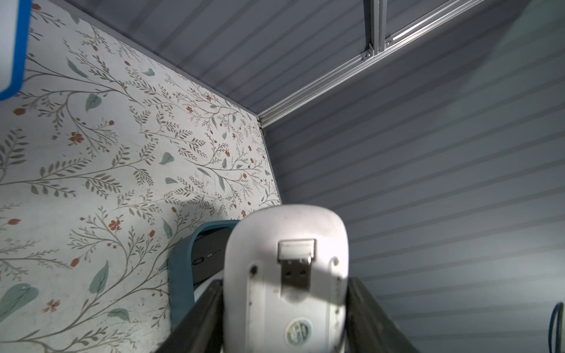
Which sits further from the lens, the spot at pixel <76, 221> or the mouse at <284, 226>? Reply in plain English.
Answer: Farther: the spot at pixel <76, 221>
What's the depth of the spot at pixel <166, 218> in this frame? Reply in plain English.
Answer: It's roughly 316 millimeters from the lens.
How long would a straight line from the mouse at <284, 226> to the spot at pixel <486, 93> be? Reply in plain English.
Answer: Around 737 millimeters.
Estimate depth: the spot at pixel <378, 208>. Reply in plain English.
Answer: It's roughly 622 millimeters from the lens.
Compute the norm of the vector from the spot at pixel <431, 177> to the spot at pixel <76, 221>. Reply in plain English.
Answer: Looks like 746 millimeters.
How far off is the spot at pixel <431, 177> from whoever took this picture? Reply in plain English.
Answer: 566 millimeters.
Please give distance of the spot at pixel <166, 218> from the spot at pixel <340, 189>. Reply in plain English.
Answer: That's roughly 526 millimeters.
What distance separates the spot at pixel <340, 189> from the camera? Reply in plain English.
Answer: I'd say 678 millimeters.
